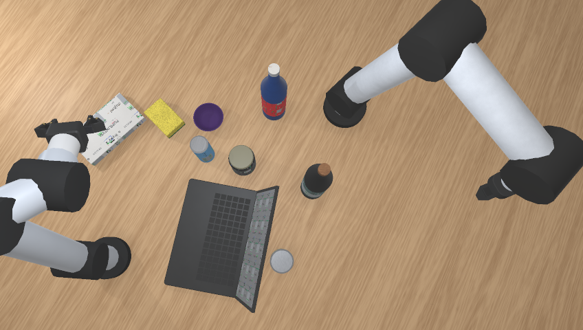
**Question:** If you measured straight from the box at (117,128) to the point at (469,218) with a ruler, what would you get?
**Answer:** They're about 1.15 m apart.

**Question:** Distance of the point at (504,268) from the lens?
**Answer:** Maybe 1.21 m.

**Question:** Which one is more in the foreground, the bottle at (316,181) or the point at (197,251)?
**Answer:** The bottle at (316,181), I think.

**Question:** Camera-to-jar at (242,160) range?
**Answer:** 1.13 m from the camera.

**Question:** distance the jar at (242,160) and the point at (242,194)
**Answer:** Best guess: 0.13 m.

